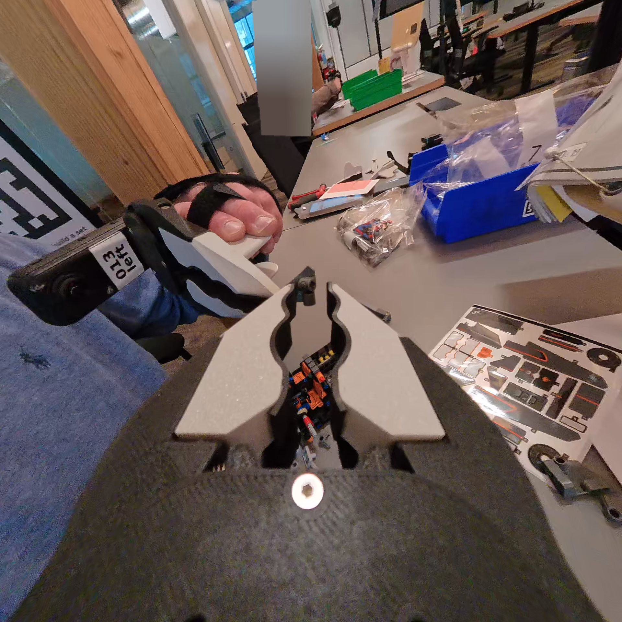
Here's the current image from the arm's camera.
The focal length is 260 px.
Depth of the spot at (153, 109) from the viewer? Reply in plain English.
57.5 centimetres.
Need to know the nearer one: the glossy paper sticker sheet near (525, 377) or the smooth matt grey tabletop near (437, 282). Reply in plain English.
Pretty sure it's the glossy paper sticker sheet.
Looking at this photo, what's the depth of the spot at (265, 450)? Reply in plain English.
About 28.6 centimetres from the camera.
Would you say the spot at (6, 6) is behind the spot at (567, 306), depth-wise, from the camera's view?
Yes
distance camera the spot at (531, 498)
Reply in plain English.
5.2 centimetres.
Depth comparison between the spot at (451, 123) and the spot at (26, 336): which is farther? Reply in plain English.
I'd go with the spot at (451, 123).
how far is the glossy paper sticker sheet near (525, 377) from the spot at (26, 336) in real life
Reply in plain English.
51.2 centimetres or so.
